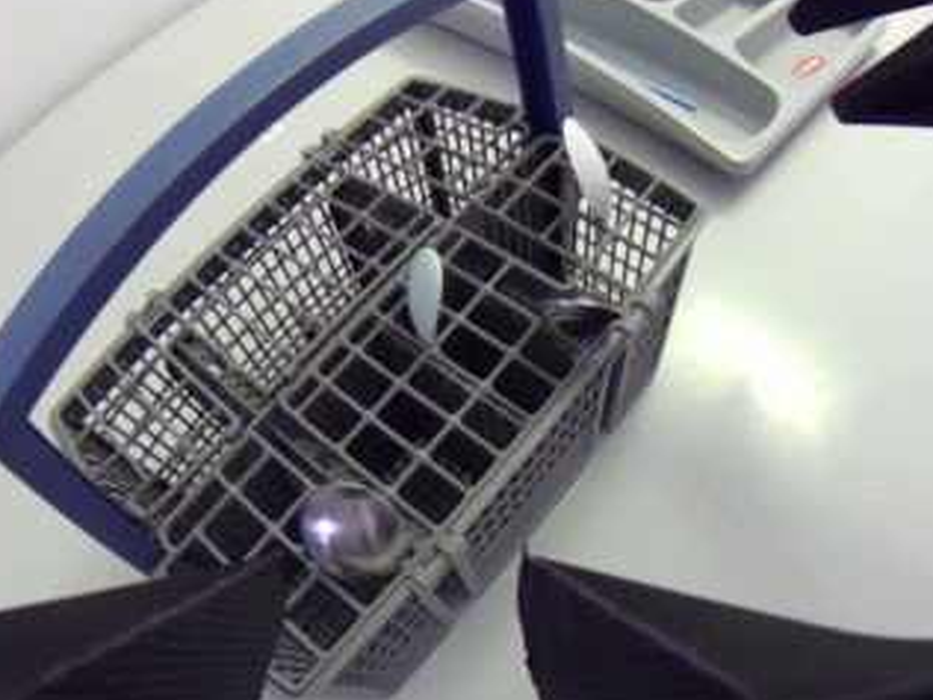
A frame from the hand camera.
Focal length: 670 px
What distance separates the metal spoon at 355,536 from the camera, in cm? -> Depth: 17 cm.
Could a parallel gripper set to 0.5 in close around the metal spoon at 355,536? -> no
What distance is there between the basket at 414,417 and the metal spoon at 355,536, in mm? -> 56 mm
